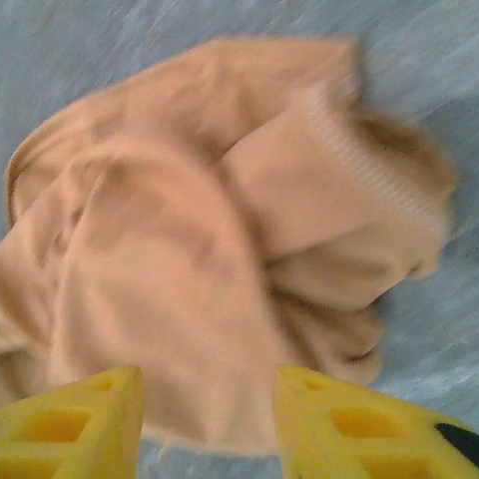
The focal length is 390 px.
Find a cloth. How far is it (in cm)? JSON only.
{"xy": [215, 215], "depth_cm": 15.9}
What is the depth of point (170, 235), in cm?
16.8
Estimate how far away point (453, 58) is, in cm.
14.9
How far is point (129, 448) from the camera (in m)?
0.079
